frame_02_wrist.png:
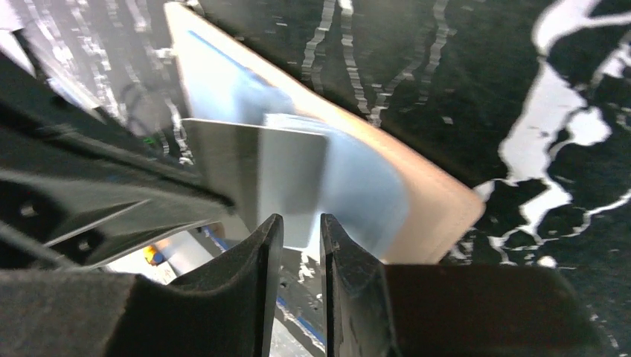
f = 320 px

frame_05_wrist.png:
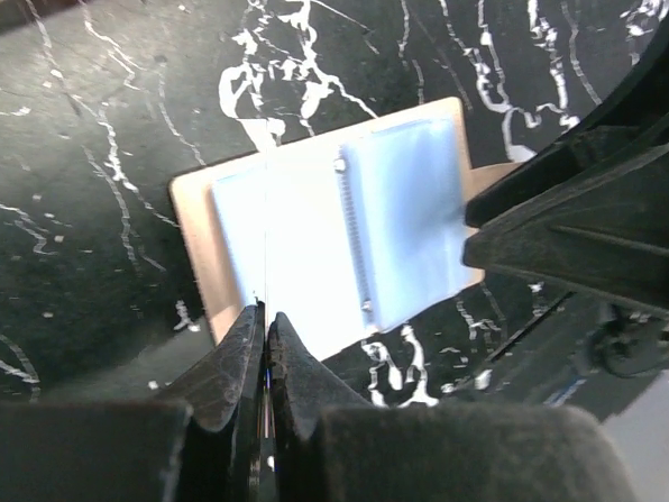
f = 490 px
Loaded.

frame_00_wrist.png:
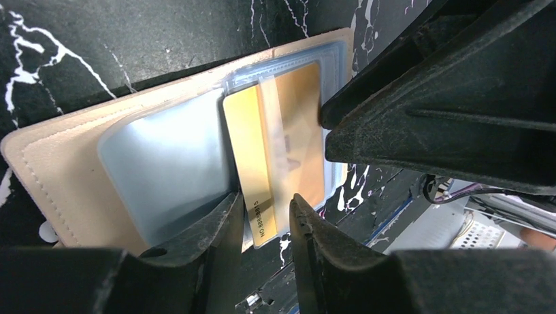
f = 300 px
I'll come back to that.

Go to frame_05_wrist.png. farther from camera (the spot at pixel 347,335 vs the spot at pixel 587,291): the spot at pixel 347,335
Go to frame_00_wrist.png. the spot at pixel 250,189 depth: 14.6 centimeters
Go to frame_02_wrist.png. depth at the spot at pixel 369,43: 9.4 centimeters
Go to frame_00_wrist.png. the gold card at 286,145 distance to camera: 15.3 centimeters
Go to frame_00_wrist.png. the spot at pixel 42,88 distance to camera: 8.1 centimeters
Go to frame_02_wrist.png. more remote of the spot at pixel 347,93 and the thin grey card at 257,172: the thin grey card at 257,172
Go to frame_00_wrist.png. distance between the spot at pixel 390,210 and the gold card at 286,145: 22.7 centimeters
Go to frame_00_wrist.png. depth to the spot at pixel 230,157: 13.6 centimeters
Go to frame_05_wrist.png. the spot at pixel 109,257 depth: 18.1 centimeters
